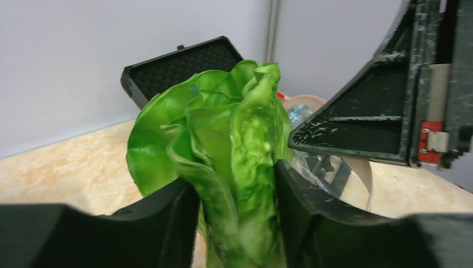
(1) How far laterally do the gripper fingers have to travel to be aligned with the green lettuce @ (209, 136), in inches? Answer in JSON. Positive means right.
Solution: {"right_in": -0.5}
